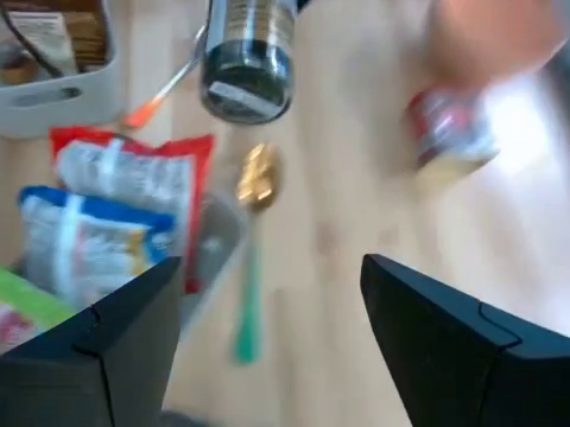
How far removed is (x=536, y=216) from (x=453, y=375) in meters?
0.446

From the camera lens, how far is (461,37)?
44.4 cm

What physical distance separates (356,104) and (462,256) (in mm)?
200

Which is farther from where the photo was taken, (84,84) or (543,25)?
(543,25)

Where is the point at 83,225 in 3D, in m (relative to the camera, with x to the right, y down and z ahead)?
(-0.130, 0.008, 0.239)

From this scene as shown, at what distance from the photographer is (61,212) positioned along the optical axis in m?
0.238

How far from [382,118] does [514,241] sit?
19.2cm

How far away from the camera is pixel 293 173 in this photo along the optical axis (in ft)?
1.332

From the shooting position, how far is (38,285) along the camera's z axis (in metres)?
0.242

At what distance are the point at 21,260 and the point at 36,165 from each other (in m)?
0.137

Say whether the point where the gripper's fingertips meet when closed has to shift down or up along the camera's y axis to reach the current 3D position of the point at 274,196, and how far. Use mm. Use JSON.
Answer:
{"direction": "up", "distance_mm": 35}

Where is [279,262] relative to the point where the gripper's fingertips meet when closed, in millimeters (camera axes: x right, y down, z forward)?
(-5, 29, 259)

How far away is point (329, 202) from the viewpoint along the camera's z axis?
1.322 ft

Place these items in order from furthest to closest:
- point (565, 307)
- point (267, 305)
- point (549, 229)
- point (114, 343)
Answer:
point (549, 229), point (565, 307), point (267, 305), point (114, 343)

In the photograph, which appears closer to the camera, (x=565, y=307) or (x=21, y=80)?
(x=21, y=80)

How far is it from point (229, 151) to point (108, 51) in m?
0.145

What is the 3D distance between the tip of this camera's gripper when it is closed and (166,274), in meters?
0.034

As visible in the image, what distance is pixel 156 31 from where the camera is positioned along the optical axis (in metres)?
0.434

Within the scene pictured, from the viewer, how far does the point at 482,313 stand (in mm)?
78

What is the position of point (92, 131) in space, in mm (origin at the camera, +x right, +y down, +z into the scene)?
(-137, -59, 262)

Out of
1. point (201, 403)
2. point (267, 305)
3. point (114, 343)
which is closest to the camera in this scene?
point (114, 343)

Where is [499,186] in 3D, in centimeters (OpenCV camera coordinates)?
(23.7, -3.0, 45.7)

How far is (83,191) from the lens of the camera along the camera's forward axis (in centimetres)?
25.6

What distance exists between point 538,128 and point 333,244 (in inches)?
12.38

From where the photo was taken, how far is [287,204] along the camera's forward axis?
392mm

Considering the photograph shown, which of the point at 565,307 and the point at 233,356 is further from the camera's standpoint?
the point at 565,307

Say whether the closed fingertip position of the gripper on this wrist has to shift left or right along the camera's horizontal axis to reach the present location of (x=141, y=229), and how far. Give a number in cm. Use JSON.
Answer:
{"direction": "left", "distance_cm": 9.6}
